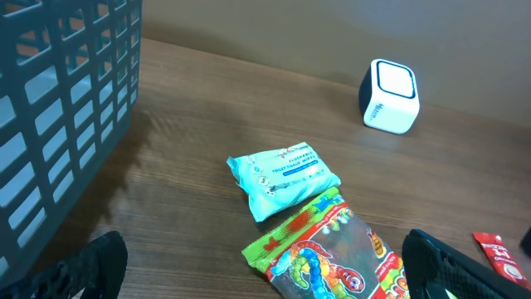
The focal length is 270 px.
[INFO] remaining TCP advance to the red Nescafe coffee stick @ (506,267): 143 mm
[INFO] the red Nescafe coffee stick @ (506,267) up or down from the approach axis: down
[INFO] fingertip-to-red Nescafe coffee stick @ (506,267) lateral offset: 272 mm to the right
